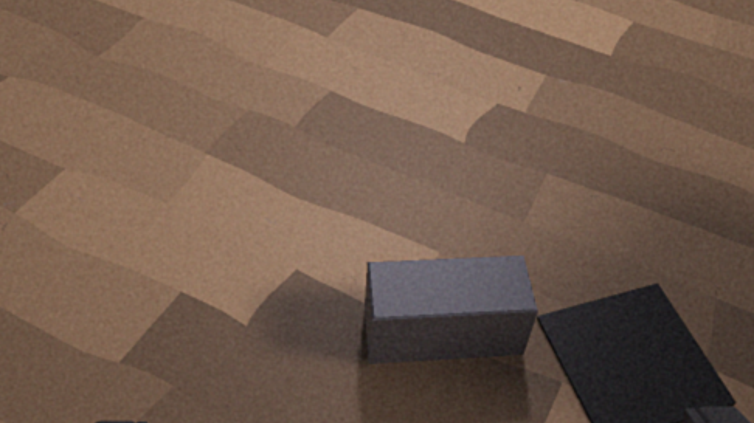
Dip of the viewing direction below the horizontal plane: 50°
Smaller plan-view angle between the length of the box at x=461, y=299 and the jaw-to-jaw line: 5°
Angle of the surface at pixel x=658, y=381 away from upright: 90°
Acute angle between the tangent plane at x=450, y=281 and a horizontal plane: 0°
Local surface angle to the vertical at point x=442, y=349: 0°
